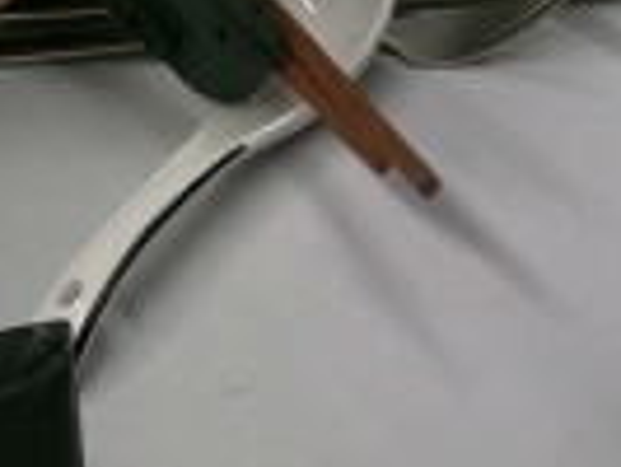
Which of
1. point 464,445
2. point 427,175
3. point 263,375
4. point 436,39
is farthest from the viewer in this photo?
point 436,39

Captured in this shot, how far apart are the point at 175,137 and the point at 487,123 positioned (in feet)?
0.260

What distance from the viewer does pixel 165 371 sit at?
0.205 metres

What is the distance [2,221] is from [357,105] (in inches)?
3.56

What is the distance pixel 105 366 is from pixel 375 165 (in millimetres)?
71

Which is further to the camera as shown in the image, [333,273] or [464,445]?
[333,273]

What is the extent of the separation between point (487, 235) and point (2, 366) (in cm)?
14.1

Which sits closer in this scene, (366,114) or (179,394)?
(179,394)

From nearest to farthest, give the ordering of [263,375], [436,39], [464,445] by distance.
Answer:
[464,445], [263,375], [436,39]

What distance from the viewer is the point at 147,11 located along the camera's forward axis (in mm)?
238

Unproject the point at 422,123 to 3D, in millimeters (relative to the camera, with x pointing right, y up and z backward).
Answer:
(27, 26, -242)

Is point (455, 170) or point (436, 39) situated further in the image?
point (436, 39)

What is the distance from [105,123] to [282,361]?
0.342 ft

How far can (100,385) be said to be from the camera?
0.207 metres

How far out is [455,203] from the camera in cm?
21.8

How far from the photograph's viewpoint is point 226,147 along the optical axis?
0.238m

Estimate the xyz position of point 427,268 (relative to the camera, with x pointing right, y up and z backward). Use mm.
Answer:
(24, -7, -206)

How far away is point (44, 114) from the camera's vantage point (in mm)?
285

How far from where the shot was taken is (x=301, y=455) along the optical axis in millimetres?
181

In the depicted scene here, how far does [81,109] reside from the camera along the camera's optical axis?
0.929 ft

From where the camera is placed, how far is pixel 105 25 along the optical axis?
0.306 meters

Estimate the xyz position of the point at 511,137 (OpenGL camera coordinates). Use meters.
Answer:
(0.046, 0.022, -0.230)

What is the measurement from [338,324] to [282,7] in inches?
3.30
